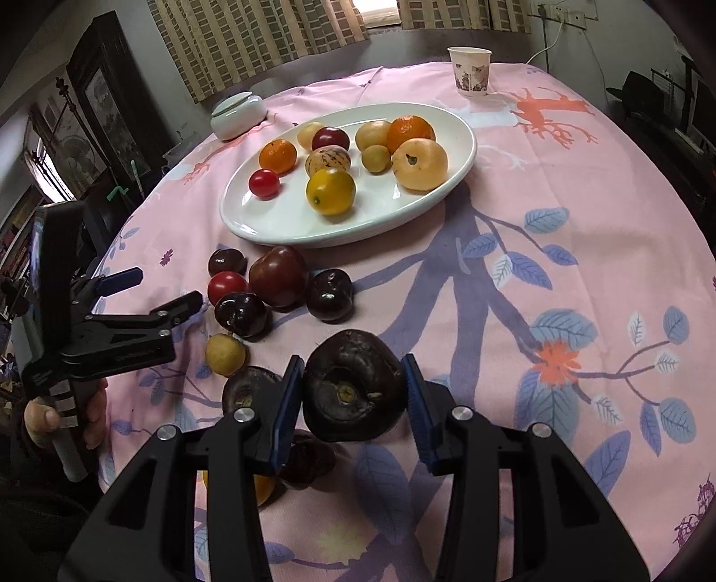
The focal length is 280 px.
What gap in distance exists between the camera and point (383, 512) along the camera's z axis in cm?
9.9

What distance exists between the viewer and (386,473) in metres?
0.111

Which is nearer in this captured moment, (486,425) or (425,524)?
(486,425)

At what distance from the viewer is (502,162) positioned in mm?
211

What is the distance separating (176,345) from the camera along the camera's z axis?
7.63 inches

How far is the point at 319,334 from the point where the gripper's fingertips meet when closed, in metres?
0.045

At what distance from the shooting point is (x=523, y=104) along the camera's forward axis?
0.267 meters

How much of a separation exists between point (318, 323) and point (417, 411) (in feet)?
0.324

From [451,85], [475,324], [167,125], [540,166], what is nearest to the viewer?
[475,324]

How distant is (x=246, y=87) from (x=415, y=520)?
5.035 ft

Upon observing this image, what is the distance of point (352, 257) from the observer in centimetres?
19.4

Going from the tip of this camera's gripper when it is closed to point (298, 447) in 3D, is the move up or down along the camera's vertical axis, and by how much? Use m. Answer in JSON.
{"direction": "down", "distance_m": 0.034}

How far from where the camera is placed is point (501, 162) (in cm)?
21.1

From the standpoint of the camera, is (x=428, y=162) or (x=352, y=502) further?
(x=428, y=162)

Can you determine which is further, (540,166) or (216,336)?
(540,166)

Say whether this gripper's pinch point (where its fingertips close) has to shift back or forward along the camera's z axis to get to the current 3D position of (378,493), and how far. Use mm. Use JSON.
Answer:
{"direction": "back", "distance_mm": 23}

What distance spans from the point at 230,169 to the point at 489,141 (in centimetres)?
37.4

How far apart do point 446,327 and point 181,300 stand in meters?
0.184

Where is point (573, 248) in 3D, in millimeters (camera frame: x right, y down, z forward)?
(149, -30, 142)

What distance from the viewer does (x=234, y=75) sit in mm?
892

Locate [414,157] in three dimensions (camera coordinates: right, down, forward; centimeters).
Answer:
(4.6, -10.4, 19.1)

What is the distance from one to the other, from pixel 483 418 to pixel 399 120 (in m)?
0.239

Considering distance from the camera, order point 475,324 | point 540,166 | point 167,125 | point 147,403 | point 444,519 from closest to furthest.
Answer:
point 444,519, point 475,324, point 147,403, point 540,166, point 167,125

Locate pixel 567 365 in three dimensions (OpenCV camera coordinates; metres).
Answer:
(0.111, 0.038, 0.108)

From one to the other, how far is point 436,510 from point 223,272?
0.672 feet

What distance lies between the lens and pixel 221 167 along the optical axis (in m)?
0.403

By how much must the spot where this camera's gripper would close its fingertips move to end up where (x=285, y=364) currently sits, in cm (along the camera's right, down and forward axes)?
(-4.3, 0.7, 3.1)
